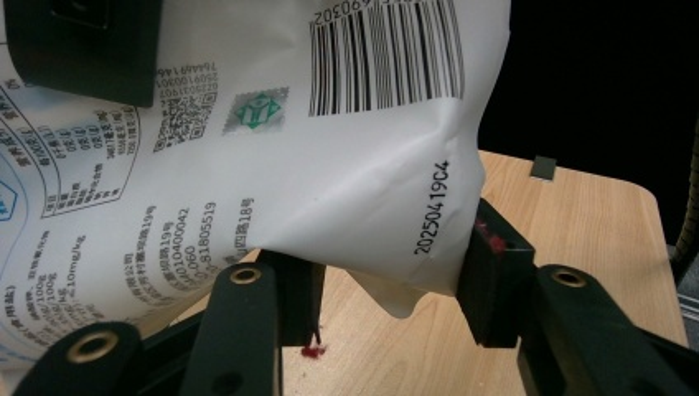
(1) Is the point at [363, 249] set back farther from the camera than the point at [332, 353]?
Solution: no
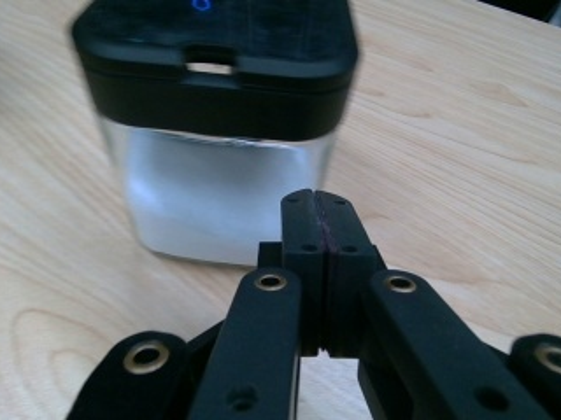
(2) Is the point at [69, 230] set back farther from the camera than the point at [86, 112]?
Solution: no
